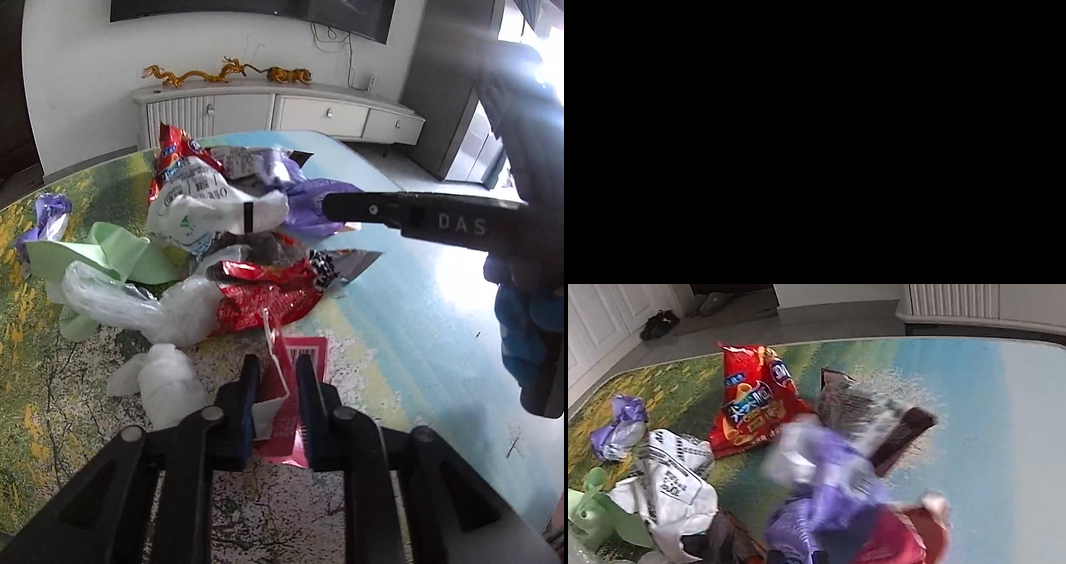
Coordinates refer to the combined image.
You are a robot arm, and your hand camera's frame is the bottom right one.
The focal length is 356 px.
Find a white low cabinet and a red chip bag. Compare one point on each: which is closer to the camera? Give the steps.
White low cabinet: at (1059, 290), depth ≈ 75.0 cm
Red chip bag: at (752, 408), depth ≈ 24.7 cm
Depths: 24.7 < 75.0
Closer: red chip bag
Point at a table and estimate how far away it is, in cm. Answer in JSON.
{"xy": [1031, 503], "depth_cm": 15.8}
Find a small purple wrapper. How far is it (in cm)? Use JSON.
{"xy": [620, 429], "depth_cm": 27.9}
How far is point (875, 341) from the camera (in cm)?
30.9
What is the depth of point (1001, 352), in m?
0.25
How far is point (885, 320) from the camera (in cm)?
138.4
